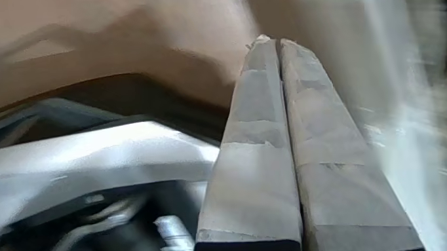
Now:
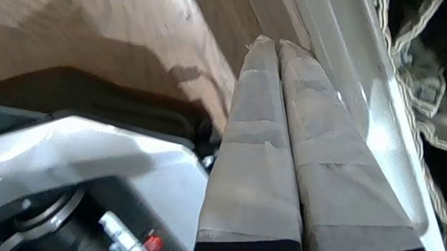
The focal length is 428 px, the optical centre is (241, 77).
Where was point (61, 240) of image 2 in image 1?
[119, 237]
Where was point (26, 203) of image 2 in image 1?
[97, 198]
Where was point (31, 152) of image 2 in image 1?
[106, 150]
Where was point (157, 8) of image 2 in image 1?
[227, 25]
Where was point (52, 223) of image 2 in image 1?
[115, 219]
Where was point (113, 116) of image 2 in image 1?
[182, 123]
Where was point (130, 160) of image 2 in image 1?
[194, 166]
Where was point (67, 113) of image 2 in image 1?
[143, 118]
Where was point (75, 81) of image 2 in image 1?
[147, 88]
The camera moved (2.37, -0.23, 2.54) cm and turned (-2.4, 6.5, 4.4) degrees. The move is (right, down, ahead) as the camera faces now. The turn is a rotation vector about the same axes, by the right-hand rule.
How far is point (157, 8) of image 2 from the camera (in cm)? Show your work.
In image 1: (227, 25)
Lens distortion: small
With the camera's turn undone = (227, 25) rotated by (2.4, -6.5, -4.4) degrees = (173, 9)
Disparity in x = 173 - 157 = 16 px
Pixels from centre = 173 - 241 = -68 px
Depth = (focal length × move right - pixels from centre × move ahead) / disparity = (428 × 2.37 - (-68) × 2.54) / 16 = (1014.36 - (-172.72)) / 16 = 1187.08 / 16 = 74.2 cm
